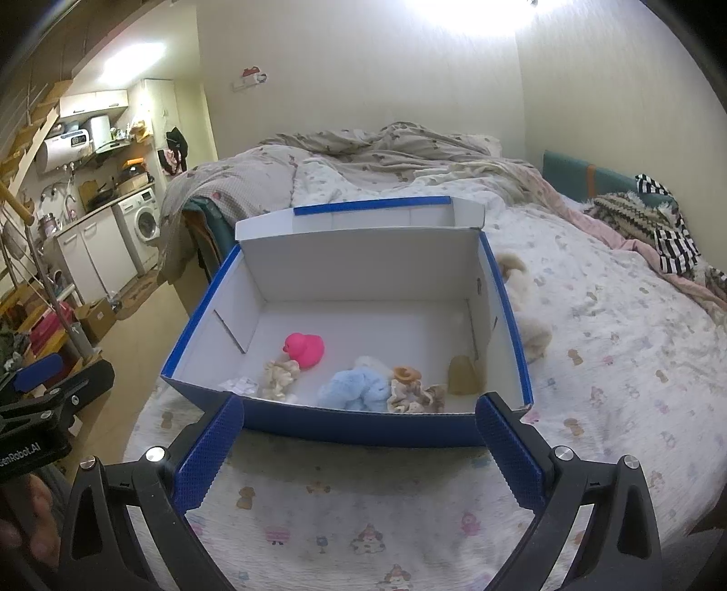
Is the surface at 147,262 farther from the camera than the surface at 549,353, or is it the other way around? Answer in JSON.
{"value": "surface at 147,262"}
For the surface at 256,125 and the surface at 364,368, how much farther from the camera is the first? Report lengths in cm. Answer in JSON.
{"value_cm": 109.0}
distance camera the surface at 413,276
Report lengths in cm. Answer in JSON.
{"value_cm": 37.6}
Could you estimate how far the surface at 563,287 is from the camera? Report lengths in cm. Answer in JSON.
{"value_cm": 43.9}
What's the 3D distance the surface at 563,287 to the surface at 364,368? Report lengths in cm. Answer in JSON.
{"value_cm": 43.2}
Please give distance of the surface at 413,276 from the surface at 534,342. Report lengths in cm. Answer in JSON.
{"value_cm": 18.8}
Could you tell me how far apart the surface at 147,262 and the surface at 256,125 really are? Report lengths in cm. Answer in JSON.
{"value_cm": 187.5}
